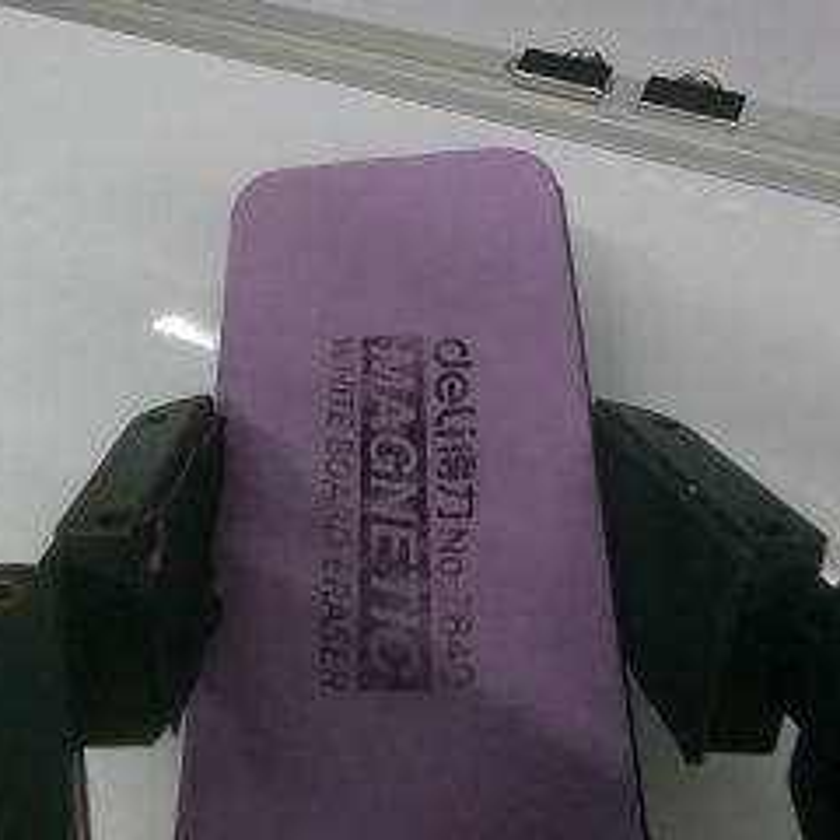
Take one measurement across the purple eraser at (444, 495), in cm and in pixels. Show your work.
Real size ~ 4.2 cm
Endpoints: (225, 495), (596, 495)
Apparent size = 596 - 225 = 371 px
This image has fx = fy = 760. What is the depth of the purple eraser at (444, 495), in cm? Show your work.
Distance from the camera = focal length * real size / apparent size = 760 * 4.2 / 371 = 8.6 cm
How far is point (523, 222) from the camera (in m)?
0.096
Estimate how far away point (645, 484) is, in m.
0.079
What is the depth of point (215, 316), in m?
0.144
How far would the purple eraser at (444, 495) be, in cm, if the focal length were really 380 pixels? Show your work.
Distance from the camera = focal length * real size / apparent size = 380 * 4.2 / 371 = 4.3 cm
